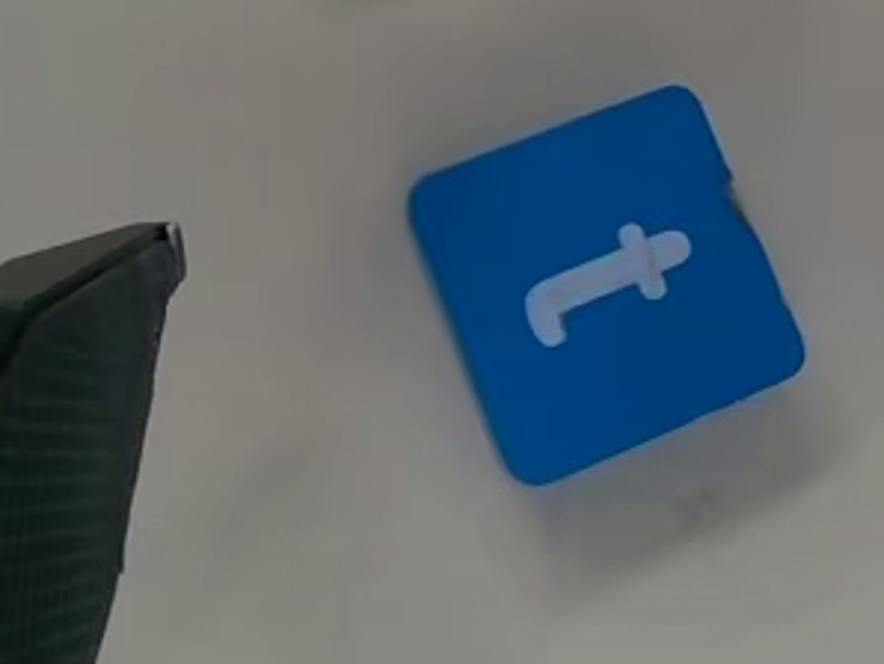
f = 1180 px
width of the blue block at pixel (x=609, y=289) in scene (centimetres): 3.4
